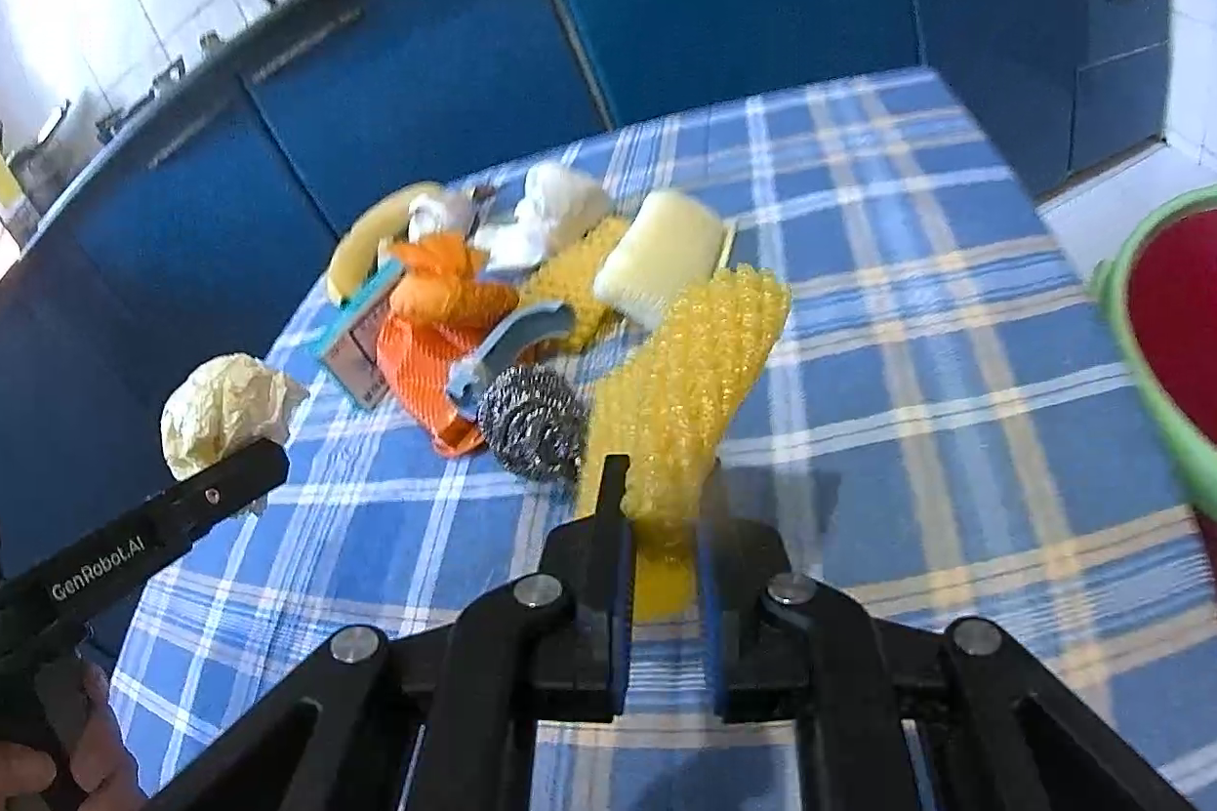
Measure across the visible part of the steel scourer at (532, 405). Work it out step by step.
True span: about 4.5 cm
Endpoints: (525, 477), (537, 366)
Apparent span = sqrt((537 - 525)^2 + (477 - 366)^2) = 112 px
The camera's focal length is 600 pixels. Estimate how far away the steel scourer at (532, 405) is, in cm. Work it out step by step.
Depth = focal length * true span / apparent span = 600 * 4.5 / 112 = 24.1 cm
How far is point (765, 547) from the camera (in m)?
0.087
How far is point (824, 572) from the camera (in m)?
0.180
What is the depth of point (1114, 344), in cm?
19.6
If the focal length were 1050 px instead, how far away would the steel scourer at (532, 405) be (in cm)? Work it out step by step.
Depth = focal length * true span / apparent span = 1050 * 4.5 / 112 = 42.2 cm
